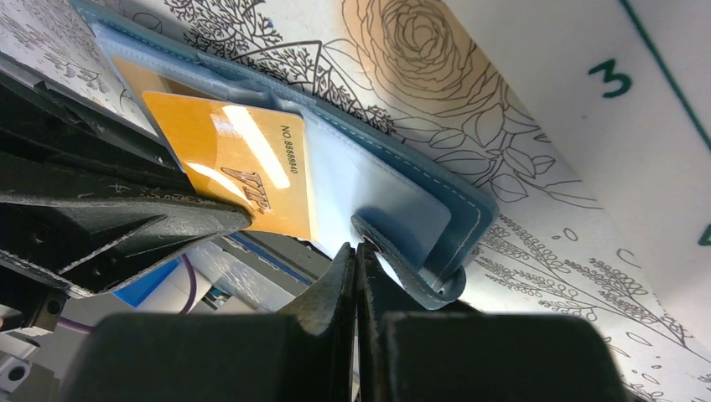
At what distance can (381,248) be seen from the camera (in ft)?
0.434

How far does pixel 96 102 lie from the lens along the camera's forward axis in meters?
0.239

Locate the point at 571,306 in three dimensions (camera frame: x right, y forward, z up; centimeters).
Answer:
(6.5, 11.0, -3.1)

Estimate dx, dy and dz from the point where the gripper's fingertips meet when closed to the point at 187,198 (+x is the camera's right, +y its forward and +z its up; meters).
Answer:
(-0.072, 0.004, 0.021)

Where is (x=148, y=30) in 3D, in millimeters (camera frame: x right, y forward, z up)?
(-70, 120, 58)

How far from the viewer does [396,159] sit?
0.335ft

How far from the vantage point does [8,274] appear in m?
0.152

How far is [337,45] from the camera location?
0.284ft

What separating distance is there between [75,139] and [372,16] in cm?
13.6

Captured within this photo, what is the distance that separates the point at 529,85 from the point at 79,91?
11.49 inches

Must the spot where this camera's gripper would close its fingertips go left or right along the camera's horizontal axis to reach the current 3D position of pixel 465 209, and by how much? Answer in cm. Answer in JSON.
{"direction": "right", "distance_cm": 3.0}

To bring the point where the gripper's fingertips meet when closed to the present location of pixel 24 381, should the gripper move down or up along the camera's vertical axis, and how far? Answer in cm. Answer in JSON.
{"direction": "down", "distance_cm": 33.5}

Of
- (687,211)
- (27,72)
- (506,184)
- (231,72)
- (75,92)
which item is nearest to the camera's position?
(687,211)

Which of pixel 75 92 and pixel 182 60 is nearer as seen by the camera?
pixel 182 60

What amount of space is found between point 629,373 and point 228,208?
0.163m

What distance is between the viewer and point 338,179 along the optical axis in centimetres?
12.5

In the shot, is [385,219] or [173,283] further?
[173,283]

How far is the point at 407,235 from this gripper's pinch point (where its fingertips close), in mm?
32

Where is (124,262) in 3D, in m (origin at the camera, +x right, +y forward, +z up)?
(-0.111, 0.170, -0.027)

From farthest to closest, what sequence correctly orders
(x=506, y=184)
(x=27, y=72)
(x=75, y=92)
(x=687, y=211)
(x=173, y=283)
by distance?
(x=173, y=283) → (x=27, y=72) → (x=75, y=92) → (x=506, y=184) → (x=687, y=211)

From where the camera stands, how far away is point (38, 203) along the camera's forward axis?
126 mm

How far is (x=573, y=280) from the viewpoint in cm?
10.1

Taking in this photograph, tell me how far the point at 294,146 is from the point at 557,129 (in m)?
0.081

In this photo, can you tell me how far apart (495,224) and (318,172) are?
62mm

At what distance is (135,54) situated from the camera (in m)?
0.118

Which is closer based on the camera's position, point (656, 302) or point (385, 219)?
point (656, 302)
